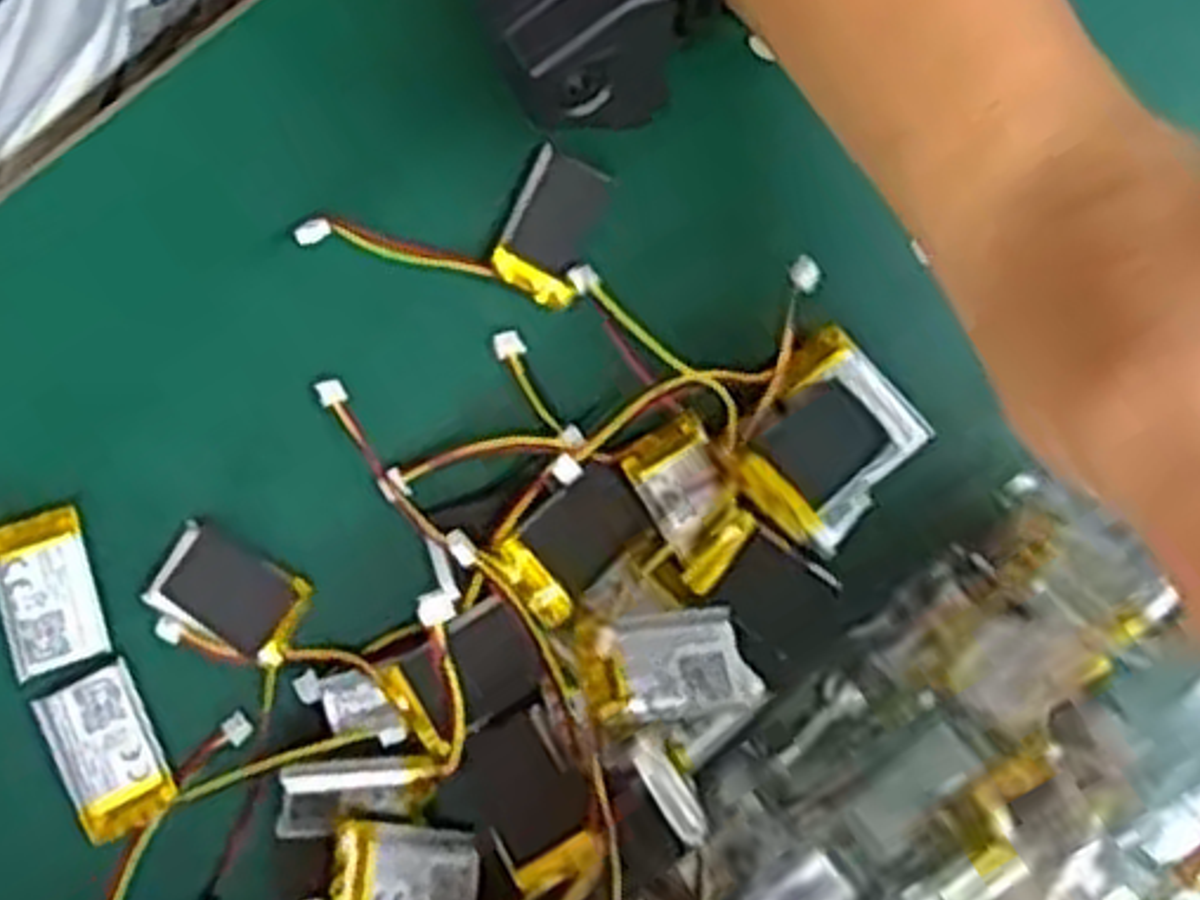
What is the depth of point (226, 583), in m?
0.312
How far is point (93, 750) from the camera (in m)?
0.305
